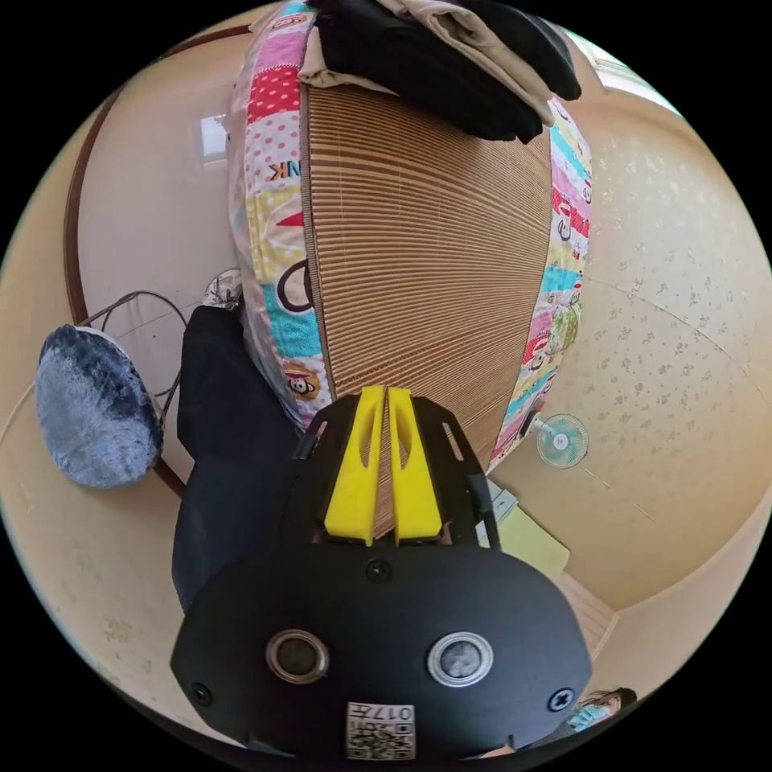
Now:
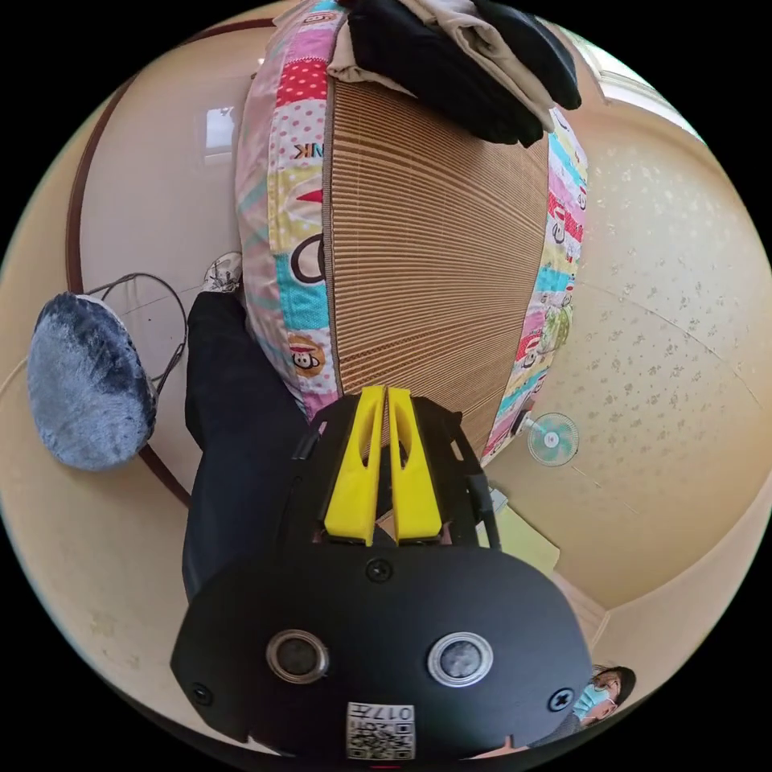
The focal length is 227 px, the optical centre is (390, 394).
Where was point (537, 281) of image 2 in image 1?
[543, 282]
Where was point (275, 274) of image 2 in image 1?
[264, 303]
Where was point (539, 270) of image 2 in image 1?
[545, 271]
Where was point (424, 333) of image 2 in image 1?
[423, 347]
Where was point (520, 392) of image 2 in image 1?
[529, 394]
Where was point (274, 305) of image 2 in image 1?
[267, 331]
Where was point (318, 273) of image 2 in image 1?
[305, 300]
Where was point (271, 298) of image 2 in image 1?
[264, 325]
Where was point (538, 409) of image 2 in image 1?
[547, 410]
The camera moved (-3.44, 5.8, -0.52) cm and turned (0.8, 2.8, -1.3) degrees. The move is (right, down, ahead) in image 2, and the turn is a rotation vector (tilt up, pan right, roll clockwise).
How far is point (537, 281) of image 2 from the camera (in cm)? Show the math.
Match in image 1: (543, 282)
Lens distortion: too large to triangulate
Estimated depth ~ 92.5 cm
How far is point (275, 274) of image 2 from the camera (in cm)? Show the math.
Match in image 1: (264, 303)
Lens distortion: too large to triangulate
Estimated depth ~ 38.6 cm
